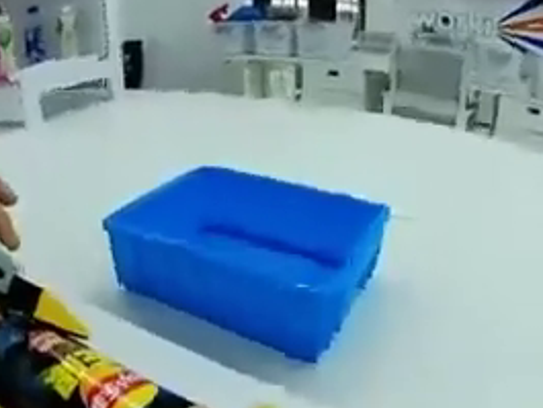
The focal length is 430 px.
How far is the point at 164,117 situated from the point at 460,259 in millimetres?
842

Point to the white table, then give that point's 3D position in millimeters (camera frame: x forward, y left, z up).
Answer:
(527, 316), at (381, -268, -108)

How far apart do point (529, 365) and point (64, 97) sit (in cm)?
161.2

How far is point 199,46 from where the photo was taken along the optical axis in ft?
10.037

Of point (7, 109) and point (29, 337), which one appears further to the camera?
point (7, 109)

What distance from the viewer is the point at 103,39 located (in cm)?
125.2

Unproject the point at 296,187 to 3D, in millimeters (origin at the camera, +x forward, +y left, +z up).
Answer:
(458, -26, 18)

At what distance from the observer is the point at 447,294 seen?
16.43 inches

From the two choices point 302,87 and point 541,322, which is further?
point 302,87

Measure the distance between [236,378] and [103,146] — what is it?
2.264 ft

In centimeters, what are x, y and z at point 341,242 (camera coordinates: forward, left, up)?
(44.5, -7.3, -4.0)

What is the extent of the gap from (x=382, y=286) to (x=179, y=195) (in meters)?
0.239

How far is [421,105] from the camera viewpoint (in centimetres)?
235.3

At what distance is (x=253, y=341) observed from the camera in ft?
1.149

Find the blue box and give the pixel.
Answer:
(246, 255)

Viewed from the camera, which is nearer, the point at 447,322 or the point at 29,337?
the point at 29,337

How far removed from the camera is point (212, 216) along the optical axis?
1.692 feet

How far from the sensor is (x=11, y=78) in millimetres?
999

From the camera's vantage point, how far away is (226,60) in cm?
292.2
